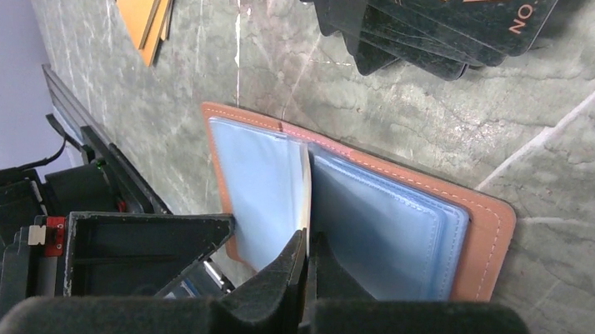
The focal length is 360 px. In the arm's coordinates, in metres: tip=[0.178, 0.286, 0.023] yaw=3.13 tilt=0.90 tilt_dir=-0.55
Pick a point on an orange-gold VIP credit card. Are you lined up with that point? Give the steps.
Orange-gold VIP credit card: at (499, 20)
Where the gripper would land if lowered straight down: (337, 225)
Error right in the picture ~ 0.058 m
Error up in the picture ~ 0.082 m
Picture right, in the arm's axes = (cos(yaw), sin(yaw)) = (cos(3.13), sin(3.13)) = (-1.000, 0.012)
Picture up, in the arm's axes = (-sin(yaw), cos(yaw)) = (-0.012, -1.000)
Move = error right * picture right + error up * picture up = 0.058 * (-1.000, 0.012) + 0.082 * (-0.012, -1.000) = (-0.059, -0.081) m
Target = tip + move = (0.178, 0.286) + (-0.059, -0.081) = (0.119, 0.205) m
Distance to move = sqrt((-0.059)**2 + (-0.081)**2) = 0.100 m
Lined up (within 0.02 m)? 0.100 >= 0.02, so no
